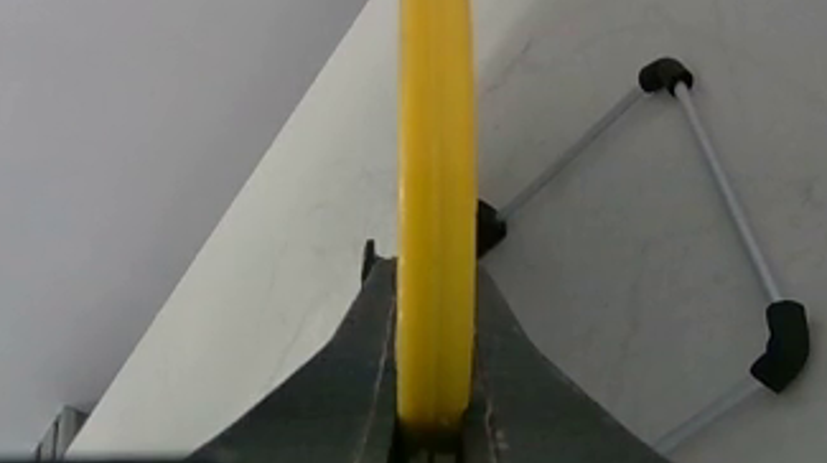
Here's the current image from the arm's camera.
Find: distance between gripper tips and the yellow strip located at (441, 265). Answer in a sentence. Distance from the claw tips to the yellow strip located at (441, 265) is estimated at 6.0 centimetres.
